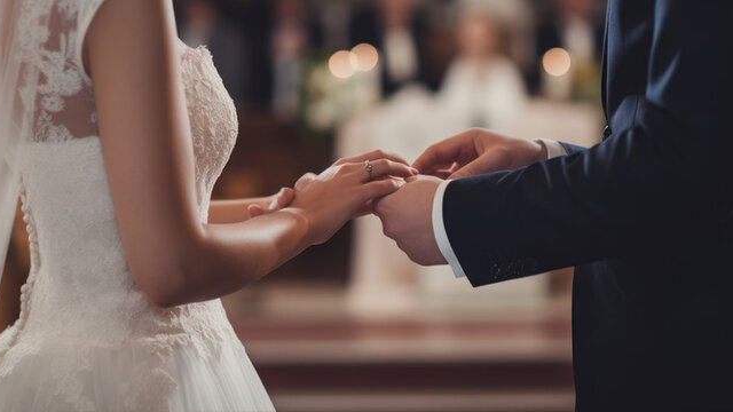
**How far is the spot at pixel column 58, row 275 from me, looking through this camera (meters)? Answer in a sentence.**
The picture puts the spot at pixel column 58, row 275 at a depth of 1.49 m.

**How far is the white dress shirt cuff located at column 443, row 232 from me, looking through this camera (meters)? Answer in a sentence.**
The picture puts the white dress shirt cuff located at column 443, row 232 at a depth of 1.45 m.

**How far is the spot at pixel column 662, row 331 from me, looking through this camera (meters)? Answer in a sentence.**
The picture puts the spot at pixel column 662, row 331 at a depth of 1.42 m.

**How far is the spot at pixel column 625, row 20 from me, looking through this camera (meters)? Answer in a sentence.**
The picture puts the spot at pixel column 625, row 20 at a depth of 1.44 m.

